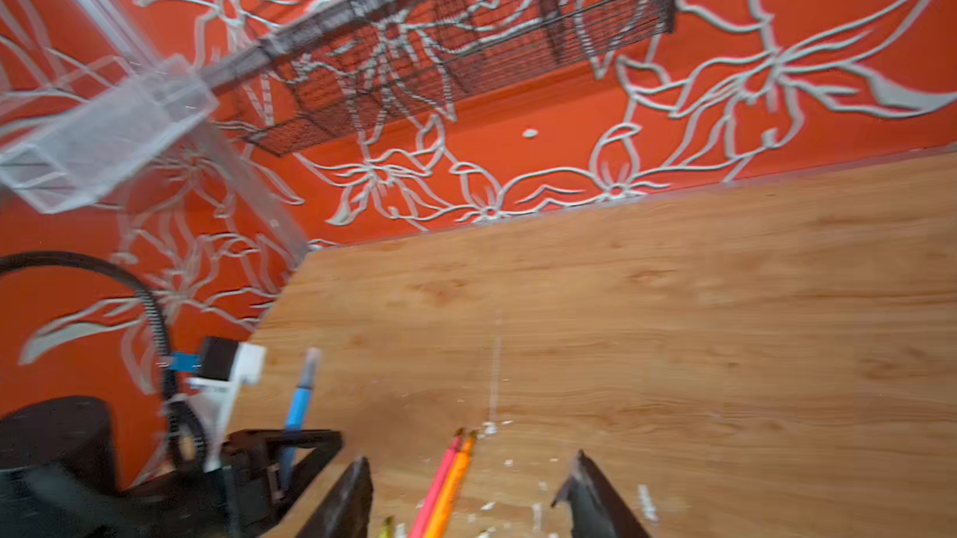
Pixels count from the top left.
### Looking at the picture, are the fingertips to the right or to the left of the blue pen at (x=295, y=417)?
right

### which direction does the blue pen at (x=295, y=417) need to be dragged to reach the pink pen at (x=454, y=449), right or left?
right

### Does a 10 cm forward stroke of the gripper carry the fingertips past the pink pen at (x=454, y=449)?
nope

### Can you tell me whether the orange pen at (x=450, y=492) is more than 52 cm from the gripper's fingertips in a straight line?
nope

